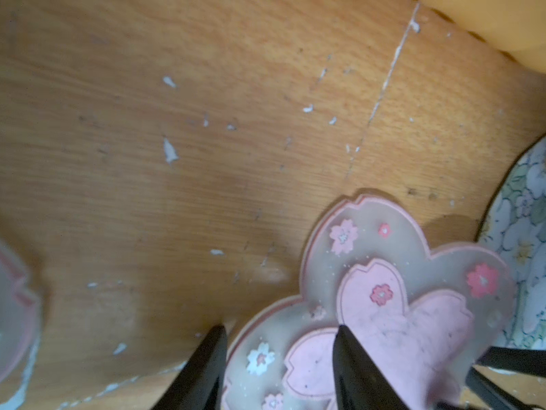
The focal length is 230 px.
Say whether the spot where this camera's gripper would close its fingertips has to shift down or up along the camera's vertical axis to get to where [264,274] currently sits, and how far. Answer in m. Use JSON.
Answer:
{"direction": "up", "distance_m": 0.023}

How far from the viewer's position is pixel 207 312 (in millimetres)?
92

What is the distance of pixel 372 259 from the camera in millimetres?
112

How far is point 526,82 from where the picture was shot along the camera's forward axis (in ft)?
0.417

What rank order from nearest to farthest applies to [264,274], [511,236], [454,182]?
[264,274] → [454,182] → [511,236]

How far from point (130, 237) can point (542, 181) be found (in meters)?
0.230

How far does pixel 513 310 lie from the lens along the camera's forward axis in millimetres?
162

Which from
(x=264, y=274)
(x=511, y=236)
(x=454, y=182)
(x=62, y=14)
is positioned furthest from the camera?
(x=511, y=236)

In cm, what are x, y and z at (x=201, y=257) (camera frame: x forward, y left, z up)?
(8.7, 2.7, -1.9)

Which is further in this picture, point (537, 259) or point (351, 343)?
point (537, 259)

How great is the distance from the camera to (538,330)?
182 mm

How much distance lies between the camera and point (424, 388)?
5.38 inches

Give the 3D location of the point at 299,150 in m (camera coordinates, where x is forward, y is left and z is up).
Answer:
(0.092, -0.010, 0.020)

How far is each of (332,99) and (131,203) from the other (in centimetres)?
8.3

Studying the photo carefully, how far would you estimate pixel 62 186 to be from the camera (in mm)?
69

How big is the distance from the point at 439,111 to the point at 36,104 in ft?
0.509

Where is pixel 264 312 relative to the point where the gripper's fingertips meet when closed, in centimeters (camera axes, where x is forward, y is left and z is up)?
(0.5, 0.3, 0.6)

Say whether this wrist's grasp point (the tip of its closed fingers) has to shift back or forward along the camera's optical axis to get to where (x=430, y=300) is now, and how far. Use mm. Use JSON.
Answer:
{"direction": "forward", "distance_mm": 31}

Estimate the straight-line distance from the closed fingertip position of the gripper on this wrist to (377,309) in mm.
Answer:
58

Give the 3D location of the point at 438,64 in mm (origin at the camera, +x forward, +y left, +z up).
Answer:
(106, -76, 60)

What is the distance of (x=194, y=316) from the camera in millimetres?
90

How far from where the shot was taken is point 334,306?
0.362 feet

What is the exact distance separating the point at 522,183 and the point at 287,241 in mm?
153

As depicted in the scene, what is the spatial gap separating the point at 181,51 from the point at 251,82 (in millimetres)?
24

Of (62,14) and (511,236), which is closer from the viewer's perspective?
(62,14)

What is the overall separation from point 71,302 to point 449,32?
182 millimetres
